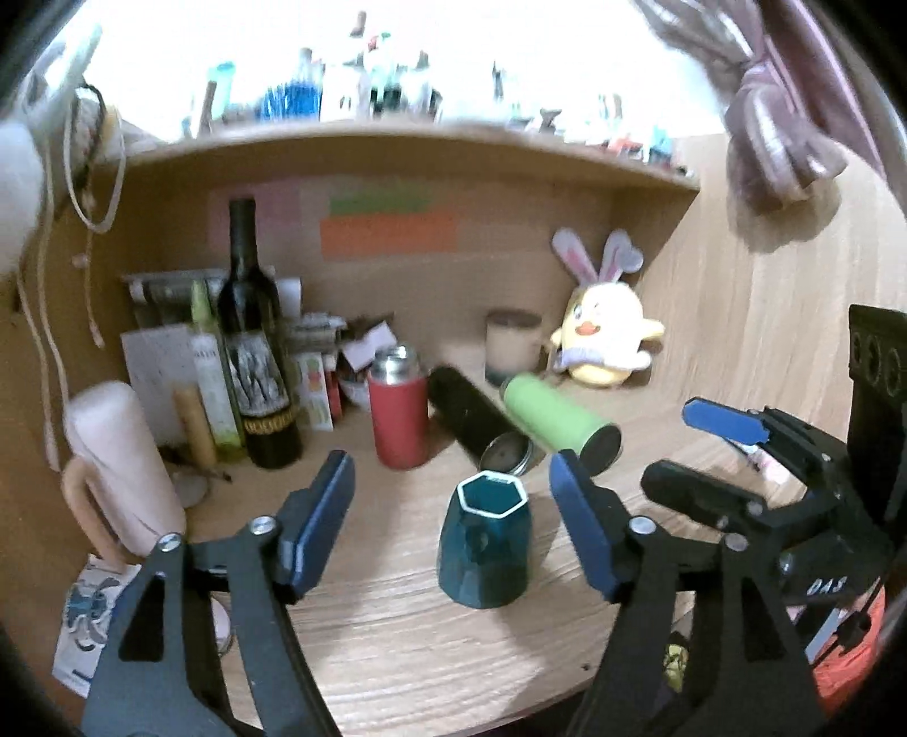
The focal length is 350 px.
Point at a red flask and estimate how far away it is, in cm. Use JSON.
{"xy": [397, 414], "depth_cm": 34.2}
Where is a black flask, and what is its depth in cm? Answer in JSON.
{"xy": [482, 426], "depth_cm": 35.7}
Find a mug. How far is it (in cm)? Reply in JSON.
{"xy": [513, 346], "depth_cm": 52.6}
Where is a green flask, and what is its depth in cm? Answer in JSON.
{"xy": [559, 423], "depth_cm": 37.0}
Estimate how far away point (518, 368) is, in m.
0.536
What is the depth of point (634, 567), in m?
0.062
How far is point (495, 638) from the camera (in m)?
0.186
